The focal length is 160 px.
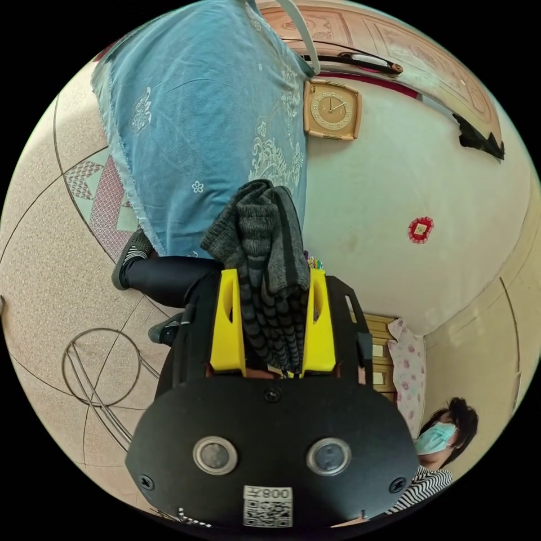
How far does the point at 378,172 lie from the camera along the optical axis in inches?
48.54

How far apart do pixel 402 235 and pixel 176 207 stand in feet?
7.82

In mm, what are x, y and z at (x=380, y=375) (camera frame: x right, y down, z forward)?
(2151, 1953, 2331)

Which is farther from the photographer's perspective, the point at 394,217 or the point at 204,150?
the point at 394,217

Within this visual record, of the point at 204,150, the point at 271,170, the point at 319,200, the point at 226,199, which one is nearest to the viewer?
the point at 204,150

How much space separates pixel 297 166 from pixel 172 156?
42.20 inches

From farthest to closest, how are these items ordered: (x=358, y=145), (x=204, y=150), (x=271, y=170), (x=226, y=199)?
(x=358, y=145)
(x=271, y=170)
(x=226, y=199)
(x=204, y=150)

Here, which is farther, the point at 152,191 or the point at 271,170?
the point at 271,170

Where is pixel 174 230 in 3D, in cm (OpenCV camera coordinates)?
(-35.2, -16.6, 49.7)

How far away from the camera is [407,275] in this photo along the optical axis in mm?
2052

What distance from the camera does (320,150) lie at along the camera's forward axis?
1286 mm

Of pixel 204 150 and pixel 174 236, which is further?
pixel 174 236

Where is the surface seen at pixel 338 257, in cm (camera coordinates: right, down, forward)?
(100.9, -27.5, 225.6)

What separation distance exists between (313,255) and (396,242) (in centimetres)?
122.9

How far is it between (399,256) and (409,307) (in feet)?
5.08

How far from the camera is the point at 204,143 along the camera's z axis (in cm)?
27.4

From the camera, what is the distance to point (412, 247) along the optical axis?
1.69 meters

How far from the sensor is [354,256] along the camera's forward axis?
2.15 metres

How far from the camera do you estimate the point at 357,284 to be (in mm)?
2555

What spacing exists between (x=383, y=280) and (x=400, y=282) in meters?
0.34

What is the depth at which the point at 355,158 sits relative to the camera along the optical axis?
4.012 ft

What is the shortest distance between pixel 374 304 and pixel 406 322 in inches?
48.39

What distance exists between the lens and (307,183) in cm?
160.1
